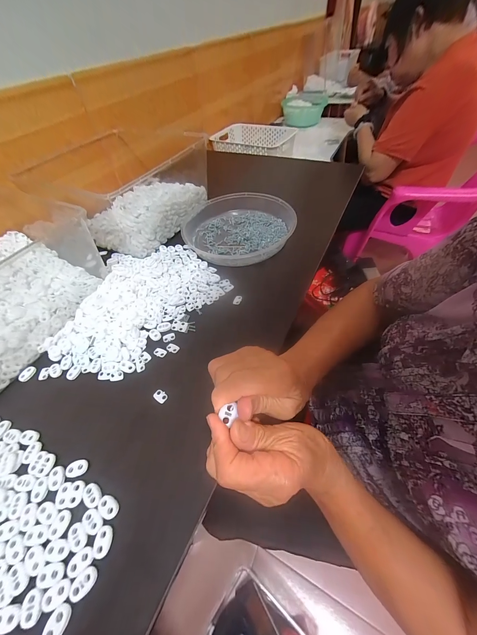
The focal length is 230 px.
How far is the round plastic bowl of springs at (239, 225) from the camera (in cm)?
49.6
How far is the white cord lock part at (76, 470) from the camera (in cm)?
25.6
